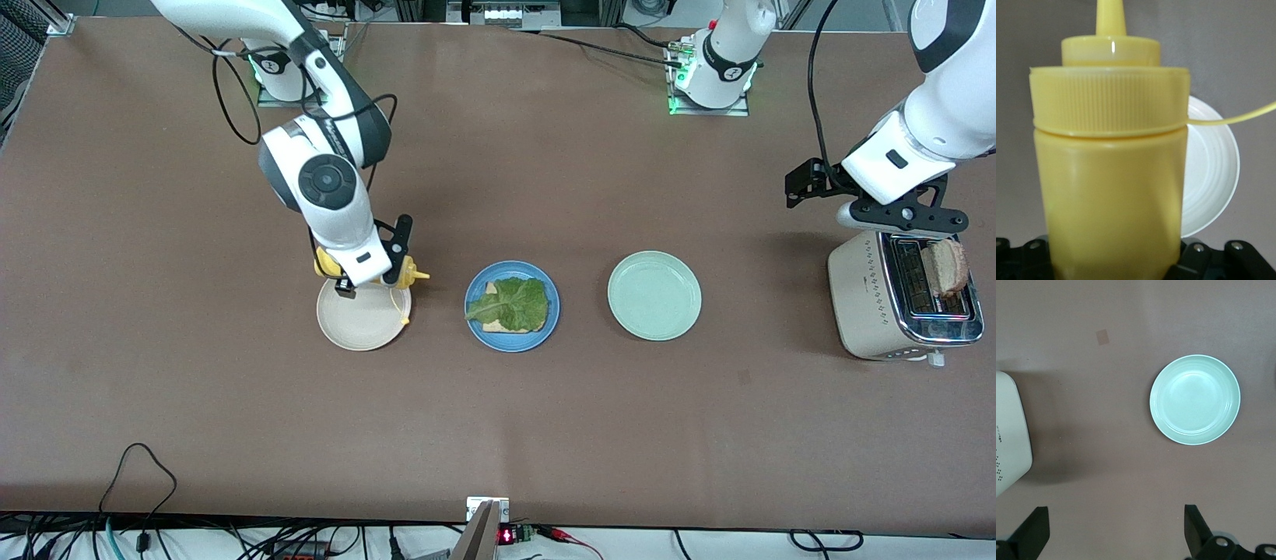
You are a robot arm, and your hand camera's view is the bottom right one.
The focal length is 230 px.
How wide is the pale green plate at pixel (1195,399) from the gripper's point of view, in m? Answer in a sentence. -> The pale green plate at pixel (1195,399) measures 0.202 meters across.
